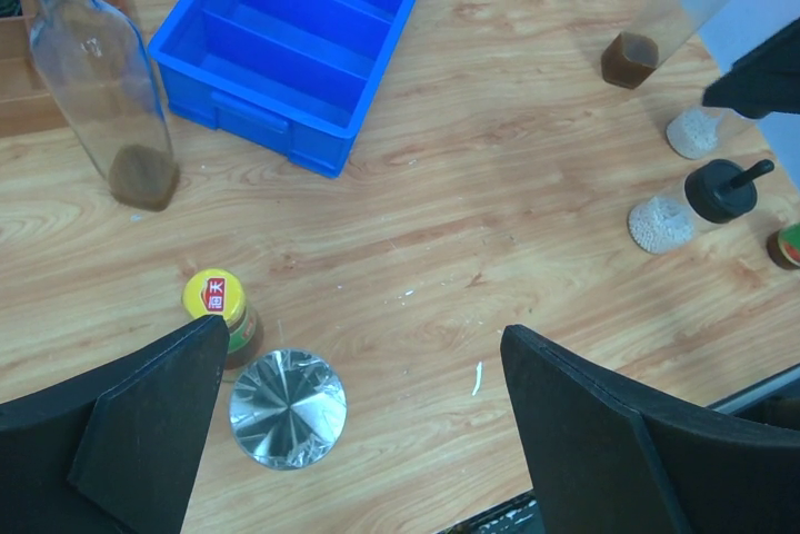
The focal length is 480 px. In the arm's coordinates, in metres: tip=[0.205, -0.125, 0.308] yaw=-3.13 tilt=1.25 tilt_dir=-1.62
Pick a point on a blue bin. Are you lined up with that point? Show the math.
Blue bin: at (271, 63)
Spot straight below the gripper: (316, 391)
Offset right in the picture: about -0.056 m
Offset up in the picture: about 0.348 m
Picture right, in the arm's axes = (cos(yaw), sin(yaw)) = (cos(-3.13), sin(-3.13)) = (-1.000, -0.012)
Picture up, in the arm's axes = (-sin(yaw), cos(yaw)) = (0.012, -1.000)
Move = offset right * picture right + offset up * picture up = -0.056 * (-1.000, -0.012) + 0.348 * (0.012, -1.000) = (0.060, -0.347) m
Target = tip + move = (0.205, -0.125) + (0.060, -0.347) = (0.265, -0.472) m
Length of the move = sqrt(0.060^2 + (-0.347)^2) = 0.352 m
Lined up (within 0.02 m)? 0.352 >= 0.02, so no
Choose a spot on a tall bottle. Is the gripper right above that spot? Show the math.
Tall bottle: at (89, 52)
Spot straight below the gripper: (316, 391)
Offset right in the picture: about -0.151 m
Offset up in the picture: about 0.184 m
Picture right, in the arm's axes = (cos(yaw), sin(yaw)) = (cos(-3.13), sin(-3.13)) = (-1.000, -0.012)
Picture up, in the arm's axes = (-sin(yaw), cos(yaw)) = (0.012, -1.000)
Move = offset right * picture right + offset up * picture up = -0.151 * (-1.000, -0.012) + 0.184 * (0.012, -1.000) = (0.153, -0.182) m
Target = tip + move = (0.205, -0.125) + (0.153, -0.182) = (0.358, -0.307) m
Length of the move = sqrt(0.153^2 + (-0.182)^2) = 0.238 m
Lined up (within 0.02 m)? 0.238 >= 0.02, so no
